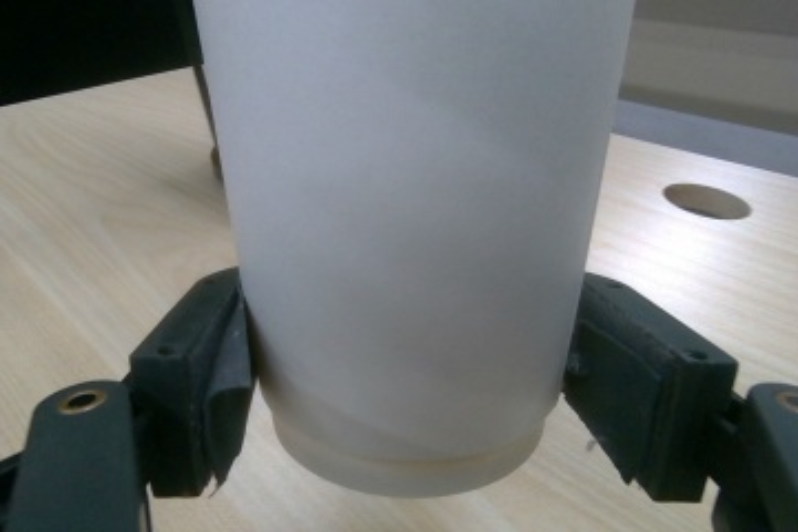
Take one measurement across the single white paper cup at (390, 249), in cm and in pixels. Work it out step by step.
Physical span ~ 5.2 cm
Edges: (238, 249), (588, 249)
Apparent span = 588 - 238 = 350 px
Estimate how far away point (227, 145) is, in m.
0.068
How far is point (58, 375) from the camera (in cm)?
18.9
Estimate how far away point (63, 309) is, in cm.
22.1
